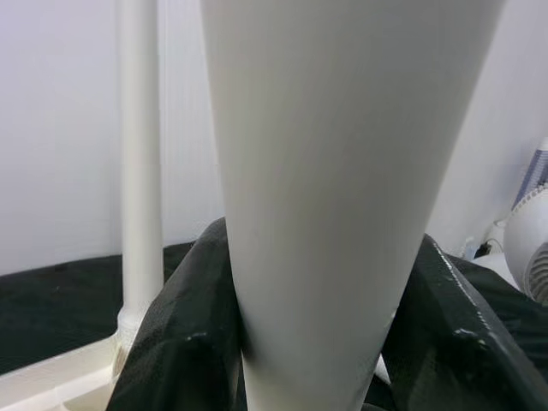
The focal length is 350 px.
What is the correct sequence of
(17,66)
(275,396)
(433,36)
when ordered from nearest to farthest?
(433,36) → (275,396) → (17,66)

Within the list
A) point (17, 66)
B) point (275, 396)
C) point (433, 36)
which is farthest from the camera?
point (17, 66)

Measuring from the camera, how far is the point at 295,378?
2.63 inches

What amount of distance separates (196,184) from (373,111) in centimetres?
51.3

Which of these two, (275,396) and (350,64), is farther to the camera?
(275,396)

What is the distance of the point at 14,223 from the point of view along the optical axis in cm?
42.2

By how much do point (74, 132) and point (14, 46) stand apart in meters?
0.103

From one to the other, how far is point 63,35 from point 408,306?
467 millimetres

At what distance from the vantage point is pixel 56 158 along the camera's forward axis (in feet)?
1.396

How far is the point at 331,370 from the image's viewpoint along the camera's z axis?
0.065m

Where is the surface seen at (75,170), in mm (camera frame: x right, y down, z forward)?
(-261, -44, 441)

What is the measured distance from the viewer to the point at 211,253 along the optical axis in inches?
2.66

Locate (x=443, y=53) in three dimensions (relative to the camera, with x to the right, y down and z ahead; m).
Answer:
(0.024, -0.023, 0.051)

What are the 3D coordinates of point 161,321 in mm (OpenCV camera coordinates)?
(-19, 19, 57)

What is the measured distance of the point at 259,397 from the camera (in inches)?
2.90

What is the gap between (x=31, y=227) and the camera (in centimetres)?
43.4

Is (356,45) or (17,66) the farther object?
(17,66)

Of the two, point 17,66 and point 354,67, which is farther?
point 17,66

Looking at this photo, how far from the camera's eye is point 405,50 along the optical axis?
0.163ft

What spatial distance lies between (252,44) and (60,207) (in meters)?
0.483

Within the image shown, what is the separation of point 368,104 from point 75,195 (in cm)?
48.6

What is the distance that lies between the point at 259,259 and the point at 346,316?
18mm

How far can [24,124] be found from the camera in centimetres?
39.6
